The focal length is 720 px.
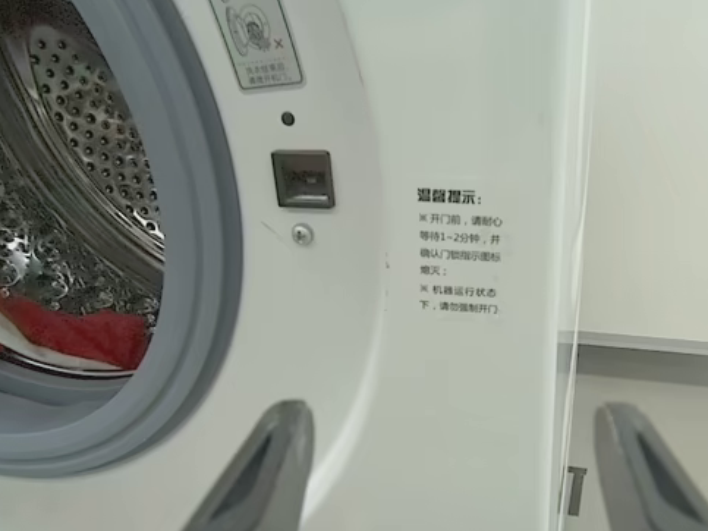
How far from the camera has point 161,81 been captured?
27.5cm

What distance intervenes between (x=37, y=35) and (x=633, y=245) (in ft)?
2.160

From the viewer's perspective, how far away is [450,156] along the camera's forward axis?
0.239 m

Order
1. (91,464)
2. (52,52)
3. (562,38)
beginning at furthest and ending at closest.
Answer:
(52,52)
(91,464)
(562,38)

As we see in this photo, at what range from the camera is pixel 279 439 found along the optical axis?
0.329 feet

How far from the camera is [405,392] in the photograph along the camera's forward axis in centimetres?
27.9

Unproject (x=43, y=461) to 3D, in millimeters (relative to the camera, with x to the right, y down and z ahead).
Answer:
(-161, 100, 376)

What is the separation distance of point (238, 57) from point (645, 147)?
2.151 feet

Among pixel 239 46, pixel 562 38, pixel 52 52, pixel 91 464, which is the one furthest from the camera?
pixel 52 52

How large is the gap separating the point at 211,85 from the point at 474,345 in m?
0.129

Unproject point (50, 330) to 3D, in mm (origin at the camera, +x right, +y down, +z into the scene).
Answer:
(-190, 41, 471)

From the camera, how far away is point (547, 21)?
217 mm

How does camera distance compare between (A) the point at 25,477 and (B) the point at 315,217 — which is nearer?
(B) the point at 315,217

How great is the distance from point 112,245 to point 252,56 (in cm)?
53.3

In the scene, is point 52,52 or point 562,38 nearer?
point 562,38

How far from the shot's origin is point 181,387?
329 millimetres

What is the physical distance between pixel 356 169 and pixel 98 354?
0.272m

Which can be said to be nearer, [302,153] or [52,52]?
[302,153]

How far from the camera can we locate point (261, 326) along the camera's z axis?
0.308 meters

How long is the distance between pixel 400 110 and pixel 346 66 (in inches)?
1.12

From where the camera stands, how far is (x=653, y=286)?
0.870 metres

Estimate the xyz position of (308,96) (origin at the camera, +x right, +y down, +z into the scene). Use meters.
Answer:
(-0.015, -0.057, 0.264)

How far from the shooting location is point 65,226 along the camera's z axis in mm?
736
